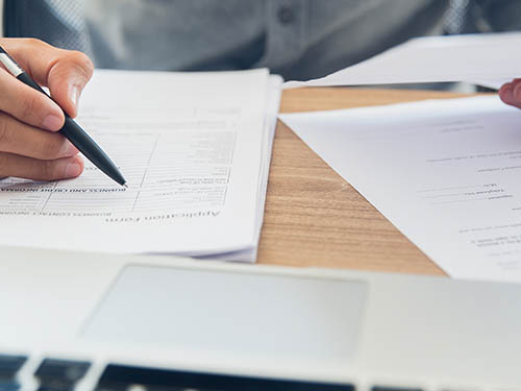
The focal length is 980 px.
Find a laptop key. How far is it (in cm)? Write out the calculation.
Pixel: (61, 369)
Endpoints: (35, 370), (88, 369)
Apparent size = sqrt((88 - 35)^2 + (370 - 369)^2) = 53 px
Physical size: about 1.9 cm
Depth = focal length * physical size / apparent size = 980 * 1.9 / 53 = 35.1 cm
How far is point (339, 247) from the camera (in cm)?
46.1
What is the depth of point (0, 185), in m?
0.518
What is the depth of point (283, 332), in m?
0.374
